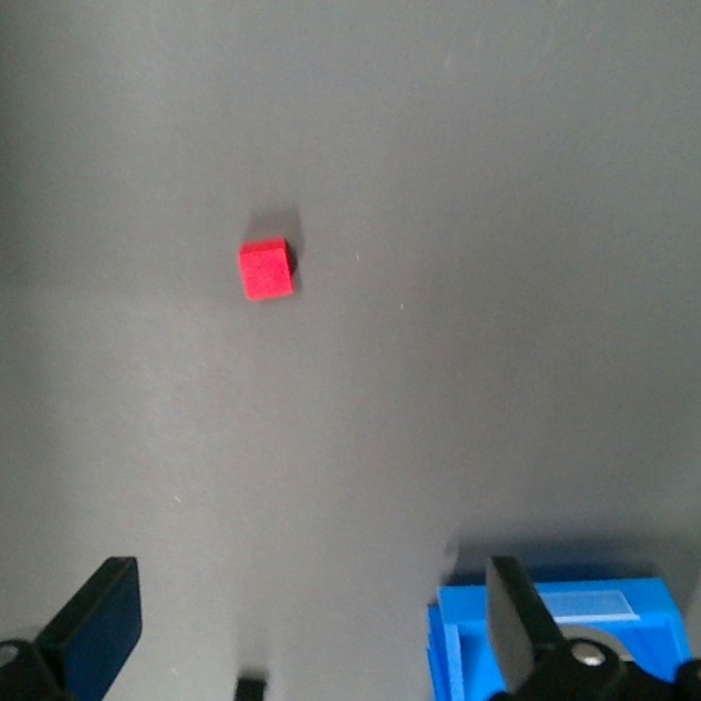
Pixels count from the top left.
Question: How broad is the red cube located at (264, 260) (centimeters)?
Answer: Best guess: 4.0cm.

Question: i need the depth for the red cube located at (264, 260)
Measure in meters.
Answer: Depth: 0.460m.

